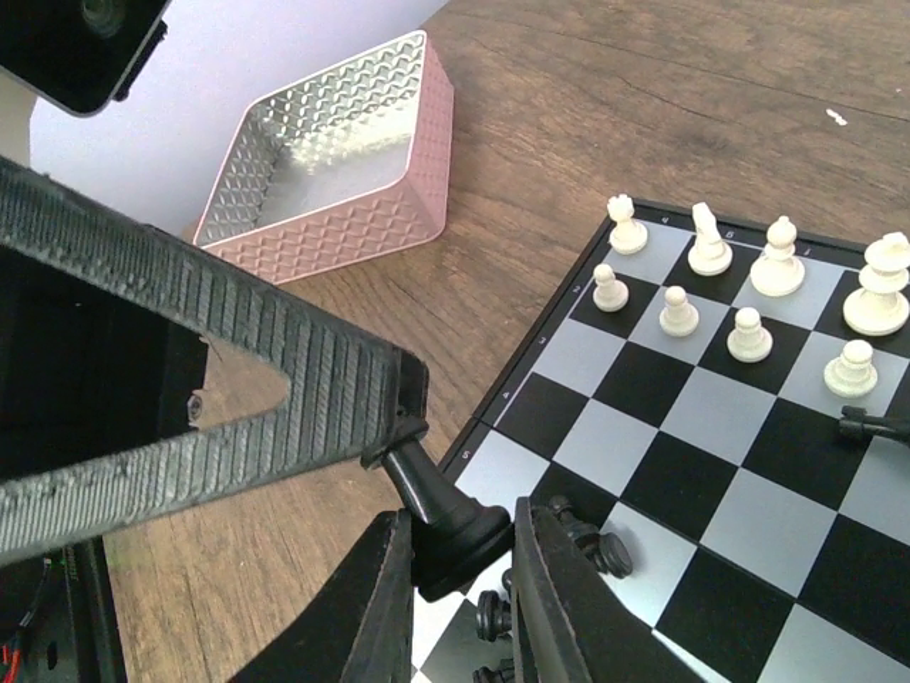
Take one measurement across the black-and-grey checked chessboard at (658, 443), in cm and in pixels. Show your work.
Actual size ≈ 16.3 cm
Opposite edges: (455, 443), (892, 443)
Size in pixels = 892 - 455 = 437 px
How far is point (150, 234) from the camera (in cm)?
7.7
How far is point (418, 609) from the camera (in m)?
0.223
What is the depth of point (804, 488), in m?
0.189
